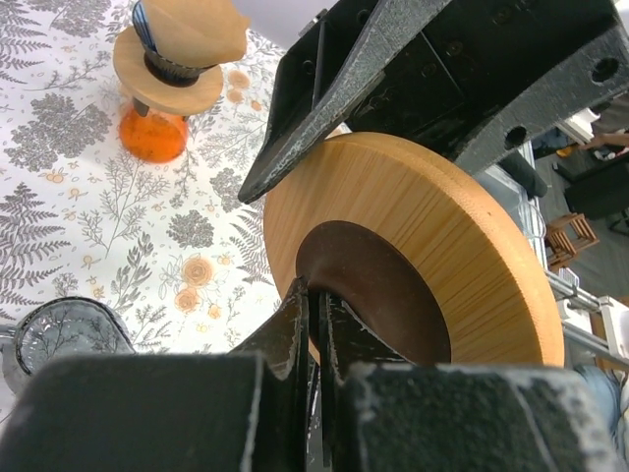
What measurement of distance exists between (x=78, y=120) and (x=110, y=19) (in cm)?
19.8

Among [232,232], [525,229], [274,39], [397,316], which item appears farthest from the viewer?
[525,229]

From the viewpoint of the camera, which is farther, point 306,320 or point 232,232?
point 232,232

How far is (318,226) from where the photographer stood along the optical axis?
13.4 cm

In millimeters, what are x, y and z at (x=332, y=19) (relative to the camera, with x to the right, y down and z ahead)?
(5, -82, 144)

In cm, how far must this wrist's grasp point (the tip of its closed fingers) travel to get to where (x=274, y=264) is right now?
2.2

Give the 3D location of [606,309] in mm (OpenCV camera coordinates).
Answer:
(772, 194, 1026)

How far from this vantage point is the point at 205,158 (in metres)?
0.579

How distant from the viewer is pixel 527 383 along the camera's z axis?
32mm

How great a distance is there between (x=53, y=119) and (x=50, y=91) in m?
0.042

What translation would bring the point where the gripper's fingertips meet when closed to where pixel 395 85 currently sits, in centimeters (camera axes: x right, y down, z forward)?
(3.3, -8.3, 1.0)

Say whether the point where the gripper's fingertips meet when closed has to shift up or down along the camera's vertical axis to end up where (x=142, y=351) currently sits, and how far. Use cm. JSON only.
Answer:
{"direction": "down", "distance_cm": 11.3}

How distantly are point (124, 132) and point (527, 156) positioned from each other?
3.405ft

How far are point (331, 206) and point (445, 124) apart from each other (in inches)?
2.58

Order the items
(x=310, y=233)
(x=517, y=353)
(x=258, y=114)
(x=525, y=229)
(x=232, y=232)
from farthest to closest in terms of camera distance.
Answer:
(x=525, y=229)
(x=258, y=114)
(x=232, y=232)
(x=310, y=233)
(x=517, y=353)

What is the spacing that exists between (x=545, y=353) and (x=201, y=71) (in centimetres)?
42.2

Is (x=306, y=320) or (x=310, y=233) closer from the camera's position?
(x=306, y=320)

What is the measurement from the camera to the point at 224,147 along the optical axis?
604 millimetres

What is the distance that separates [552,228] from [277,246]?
2244mm

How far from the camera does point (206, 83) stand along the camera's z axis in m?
0.451

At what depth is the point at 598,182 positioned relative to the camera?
2772mm

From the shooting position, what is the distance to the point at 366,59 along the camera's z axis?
0.375 feet

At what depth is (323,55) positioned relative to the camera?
0.137 metres

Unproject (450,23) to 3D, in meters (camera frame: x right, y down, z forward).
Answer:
(0.047, -0.078, 0.139)

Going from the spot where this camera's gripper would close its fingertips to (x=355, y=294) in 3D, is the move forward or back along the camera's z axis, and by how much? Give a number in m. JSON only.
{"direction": "back", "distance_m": 0.023}

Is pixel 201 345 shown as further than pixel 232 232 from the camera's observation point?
No

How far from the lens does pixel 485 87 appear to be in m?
0.150
